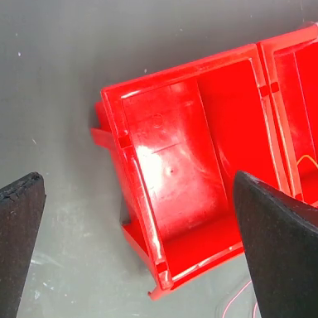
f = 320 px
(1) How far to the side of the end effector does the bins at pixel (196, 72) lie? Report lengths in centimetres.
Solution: 3.9 centimetres right.
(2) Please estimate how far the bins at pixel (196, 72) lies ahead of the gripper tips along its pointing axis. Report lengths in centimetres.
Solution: 9.1 centimetres.
